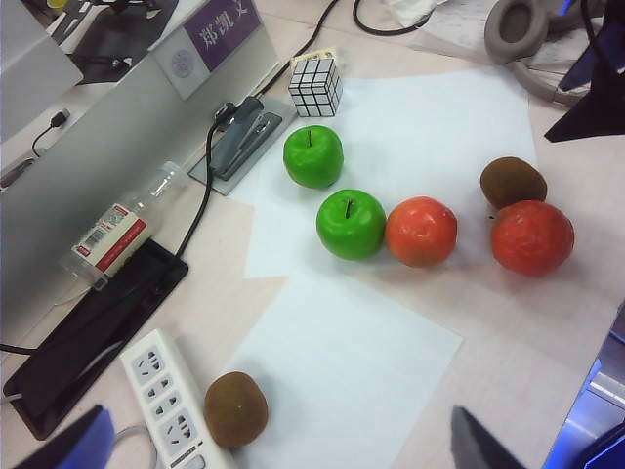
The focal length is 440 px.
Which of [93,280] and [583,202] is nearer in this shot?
[583,202]

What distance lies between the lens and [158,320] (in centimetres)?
56.9

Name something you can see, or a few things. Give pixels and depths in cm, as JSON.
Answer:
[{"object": "power strip", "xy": [165, 395], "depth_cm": 47.6}, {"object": "brown kiwi", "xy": [512, 181], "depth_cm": 48.0}, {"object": "frosted divider", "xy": [108, 155], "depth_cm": 60.0}, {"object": "stapler", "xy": [243, 136], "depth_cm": 65.4}, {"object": "orange", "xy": [422, 232], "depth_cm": 45.1}]

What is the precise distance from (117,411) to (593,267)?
1.802 feet

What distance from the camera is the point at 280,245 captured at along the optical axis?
0.578 m

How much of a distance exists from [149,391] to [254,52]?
20.50 inches

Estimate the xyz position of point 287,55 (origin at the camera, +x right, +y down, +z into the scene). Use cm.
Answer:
(-5.8, -31.6, 77.8)

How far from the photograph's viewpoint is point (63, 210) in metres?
0.586

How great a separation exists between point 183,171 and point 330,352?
0.347 meters

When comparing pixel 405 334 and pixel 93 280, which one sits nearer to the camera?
pixel 405 334

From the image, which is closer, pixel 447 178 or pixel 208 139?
pixel 447 178

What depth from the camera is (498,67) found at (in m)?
0.633

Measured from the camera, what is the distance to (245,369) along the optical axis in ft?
1.654

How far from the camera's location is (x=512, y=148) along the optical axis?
559 mm

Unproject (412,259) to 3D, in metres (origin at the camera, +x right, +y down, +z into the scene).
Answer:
(0.097, 0.025, 0.471)

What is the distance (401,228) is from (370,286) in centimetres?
9.0

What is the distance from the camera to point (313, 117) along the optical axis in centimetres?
68.3

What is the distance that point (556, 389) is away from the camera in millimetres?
413
